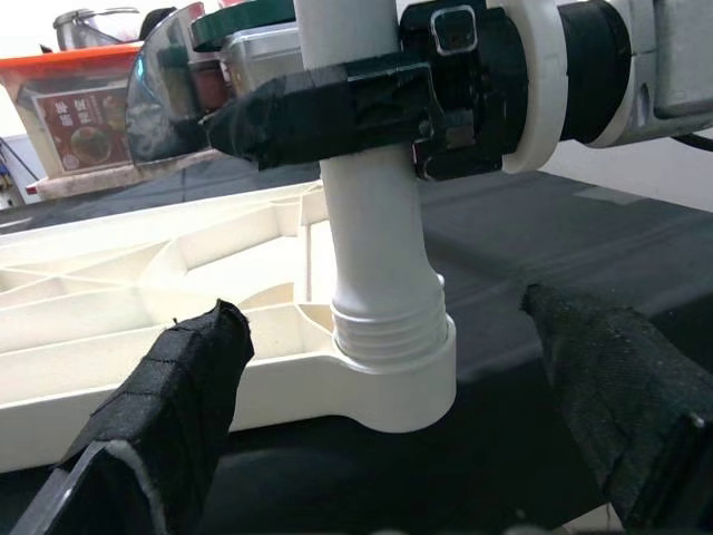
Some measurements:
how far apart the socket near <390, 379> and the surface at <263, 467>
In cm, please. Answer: 6.8 cm.
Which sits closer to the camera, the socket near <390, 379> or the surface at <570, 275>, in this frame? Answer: The socket near <390, 379>.
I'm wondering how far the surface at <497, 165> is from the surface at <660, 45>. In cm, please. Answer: 6.0 cm.
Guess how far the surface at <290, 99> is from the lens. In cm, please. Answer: 13.5 cm.
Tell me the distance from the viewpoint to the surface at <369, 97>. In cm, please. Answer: 13.6 cm.
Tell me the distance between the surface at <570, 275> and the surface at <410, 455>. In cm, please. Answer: 17.4 cm.
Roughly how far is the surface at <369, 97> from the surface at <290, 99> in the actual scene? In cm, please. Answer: 2.4 cm.
